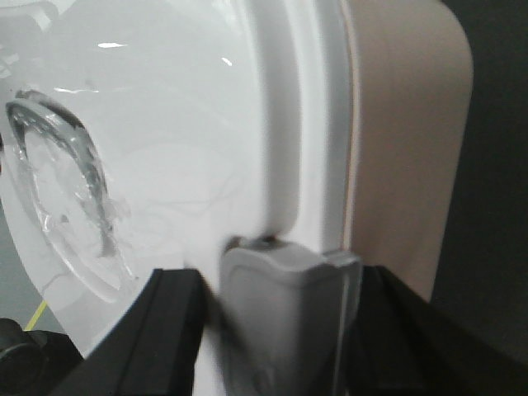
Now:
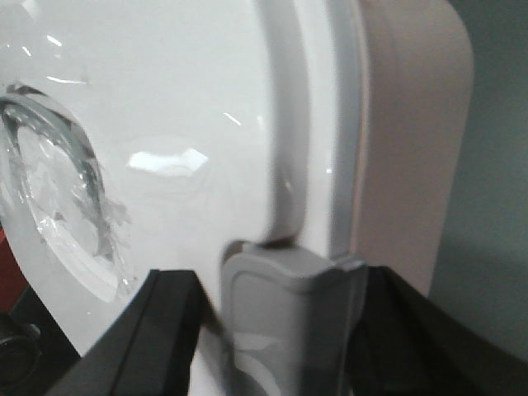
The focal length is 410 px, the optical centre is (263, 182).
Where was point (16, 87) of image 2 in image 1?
[23, 91]
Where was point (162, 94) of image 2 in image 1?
[159, 92]
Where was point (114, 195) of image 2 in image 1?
[116, 194]
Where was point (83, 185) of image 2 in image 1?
[87, 186]
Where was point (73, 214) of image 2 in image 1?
[77, 216]
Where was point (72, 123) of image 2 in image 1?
[76, 126]
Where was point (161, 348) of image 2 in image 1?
on the gripper
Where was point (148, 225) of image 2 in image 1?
[147, 221]
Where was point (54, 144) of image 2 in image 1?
[59, 147]
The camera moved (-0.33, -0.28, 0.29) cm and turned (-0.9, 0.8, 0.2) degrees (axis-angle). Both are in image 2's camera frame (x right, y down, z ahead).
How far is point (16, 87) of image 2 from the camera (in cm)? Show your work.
Match in image 1: (23, 91)
Lens distortion: small
With the camera's turn undone = (23, 91) rotated by (0.9, -0.8, -0.2) degrees = (14, 84)
Disparity in y = 84 - 87 = -3 px, too small to triangulate
Depth by eye ≈ 16.7 cm
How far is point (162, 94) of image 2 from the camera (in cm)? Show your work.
Match in image 1: (159, 92)
Lens distortion: small
With the camera's turn undone = (159, 92) rotated by (0.9, -0.8, -0.2) degrees = (152, 85)
Disparity in x = 152 - 162 = -10 px
Pixels from centre = 152 - 263 = -111 px
Depth = (focal length * move right - pixels from centre * move ahead) / disparity = (410 * (-0.33) - (-111) * 0.29) / (-10) = (-135.3 - (-32.19)) / (-10) = -103.11 / (-10) = 10.3 cm
